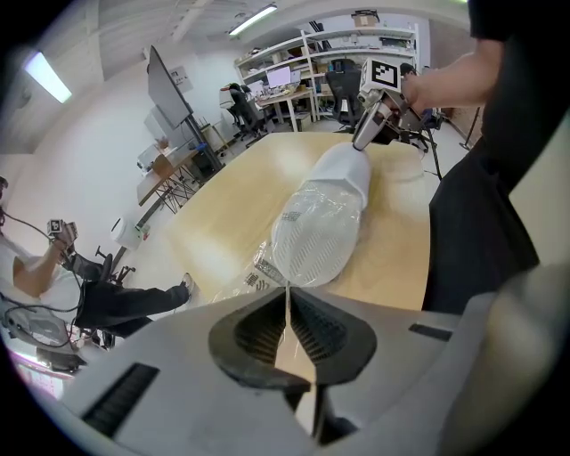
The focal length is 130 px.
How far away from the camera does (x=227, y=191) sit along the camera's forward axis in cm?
36.2

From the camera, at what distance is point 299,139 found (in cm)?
45.8

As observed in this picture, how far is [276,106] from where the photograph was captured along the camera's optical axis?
272.9 centimetres

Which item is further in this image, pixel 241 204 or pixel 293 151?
pixel 293 151

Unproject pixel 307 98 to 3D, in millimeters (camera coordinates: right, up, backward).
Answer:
(492, 2912, -2451)

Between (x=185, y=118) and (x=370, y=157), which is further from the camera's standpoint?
(x=185, y=118)

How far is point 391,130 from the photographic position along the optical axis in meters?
0.209

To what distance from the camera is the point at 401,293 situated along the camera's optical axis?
0.443 ft

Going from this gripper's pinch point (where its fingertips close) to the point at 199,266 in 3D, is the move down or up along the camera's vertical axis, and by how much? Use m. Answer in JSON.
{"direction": "down", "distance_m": 0.034}

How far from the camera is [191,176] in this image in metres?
2.209

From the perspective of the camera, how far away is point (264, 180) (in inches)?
13.61

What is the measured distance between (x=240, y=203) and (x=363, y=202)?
0.860 ft

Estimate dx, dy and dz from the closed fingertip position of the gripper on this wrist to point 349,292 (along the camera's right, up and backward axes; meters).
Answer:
(0.075, -0.038, -0.046)

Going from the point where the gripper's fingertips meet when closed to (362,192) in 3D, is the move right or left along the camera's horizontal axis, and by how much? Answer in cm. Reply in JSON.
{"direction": "right", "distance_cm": 12.0}

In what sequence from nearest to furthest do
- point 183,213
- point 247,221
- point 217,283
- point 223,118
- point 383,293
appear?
point 383,293
point 217,283
point 247,221
point 183,213
point 223,118

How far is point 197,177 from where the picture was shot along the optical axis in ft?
7.031

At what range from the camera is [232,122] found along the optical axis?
2707 millimetres

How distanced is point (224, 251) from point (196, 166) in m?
2.375

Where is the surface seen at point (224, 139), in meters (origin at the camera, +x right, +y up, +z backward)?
(-1.468, 2.001, -2.747)

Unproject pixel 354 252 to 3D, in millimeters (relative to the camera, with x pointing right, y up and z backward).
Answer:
(100, -44, -186)

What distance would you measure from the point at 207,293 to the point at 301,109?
3.889 m

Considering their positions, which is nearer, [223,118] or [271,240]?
[271,240]

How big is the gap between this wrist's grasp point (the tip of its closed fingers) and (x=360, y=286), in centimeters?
10.6

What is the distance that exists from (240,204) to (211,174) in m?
2.299

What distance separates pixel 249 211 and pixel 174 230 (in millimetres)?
259

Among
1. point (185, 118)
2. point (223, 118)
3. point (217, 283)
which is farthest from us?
point (223, 118)

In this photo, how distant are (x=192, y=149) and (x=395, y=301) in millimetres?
2169
